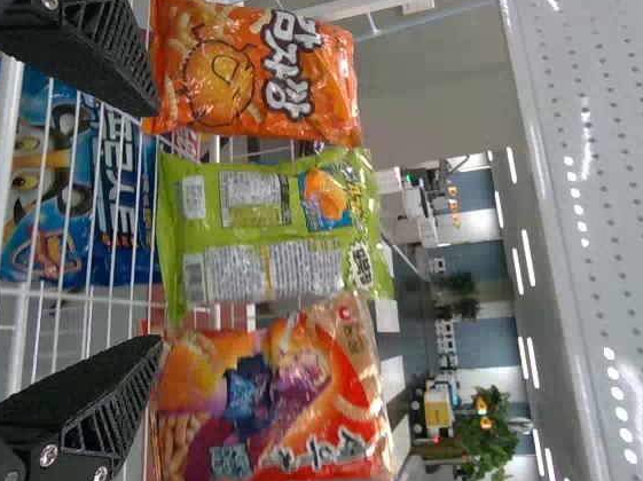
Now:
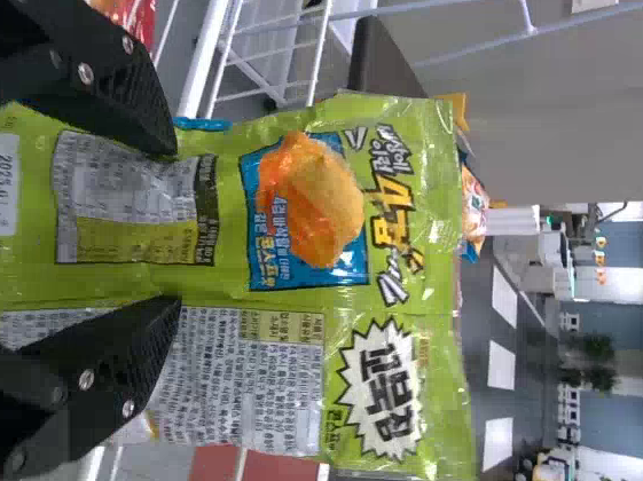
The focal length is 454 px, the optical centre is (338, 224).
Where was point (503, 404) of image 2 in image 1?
[393, 346]
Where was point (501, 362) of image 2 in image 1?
[386, 310]
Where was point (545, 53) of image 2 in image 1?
[388, 48]
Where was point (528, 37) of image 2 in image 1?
[375, 36]
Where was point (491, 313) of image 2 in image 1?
hidden
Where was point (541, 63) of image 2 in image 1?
[386, 57]
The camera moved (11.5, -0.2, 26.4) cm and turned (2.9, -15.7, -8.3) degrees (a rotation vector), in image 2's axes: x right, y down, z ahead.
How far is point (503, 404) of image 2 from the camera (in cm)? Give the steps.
Match in image 1: (393, 346)
Lens distortion: small
With the camera's turn undone = (393, 346) rotated by (-2.9, 15.7, 8.3) degrees = (506, 397)
Disparity in y = 397 - 404 = -7 px, too small to triangulate
Depth ≈ 572.2 cm
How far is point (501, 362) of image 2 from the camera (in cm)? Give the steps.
Match in image 1: (386, 310)
Lens distortion: small
With the camera's turn undone = (386, 310) rotated by (-2.9, 15.7, 8.3) degrees = (504, 357)
Disparity in y = 357 - 362 = -5 px, too small to triangulate
Depth ≈ 570.6 cm
